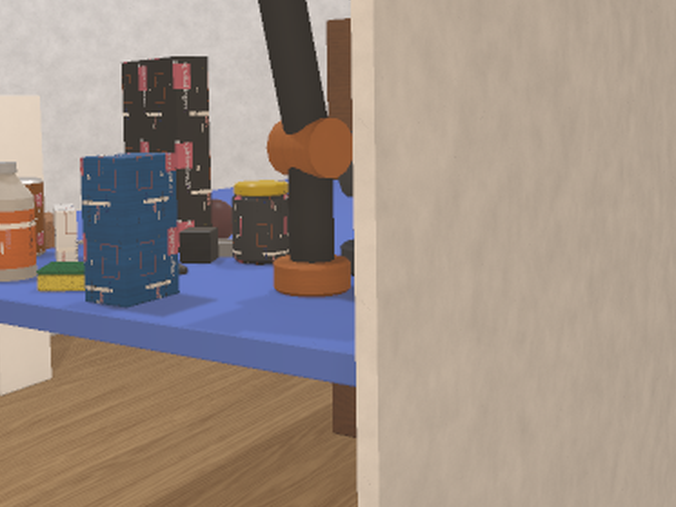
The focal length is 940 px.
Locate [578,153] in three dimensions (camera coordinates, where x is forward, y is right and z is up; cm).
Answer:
(125.8, 31.1, 13.2)

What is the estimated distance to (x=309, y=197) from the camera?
102.4 cm

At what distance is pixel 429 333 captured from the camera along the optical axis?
2.870 ft

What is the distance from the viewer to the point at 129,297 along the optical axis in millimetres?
977

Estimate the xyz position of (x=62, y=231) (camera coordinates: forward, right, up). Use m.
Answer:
(1.212, -0.365, 0.028)

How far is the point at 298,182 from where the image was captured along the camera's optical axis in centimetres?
102.5

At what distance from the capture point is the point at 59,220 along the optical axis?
3.965 feet

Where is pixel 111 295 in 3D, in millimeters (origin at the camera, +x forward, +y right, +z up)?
(983, -241, -45)

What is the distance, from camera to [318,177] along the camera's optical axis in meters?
1.021

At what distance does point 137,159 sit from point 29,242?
25.4 cm

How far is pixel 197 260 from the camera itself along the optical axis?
1.238 metres

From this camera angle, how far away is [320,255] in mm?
1037

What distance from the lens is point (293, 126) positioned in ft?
3.316
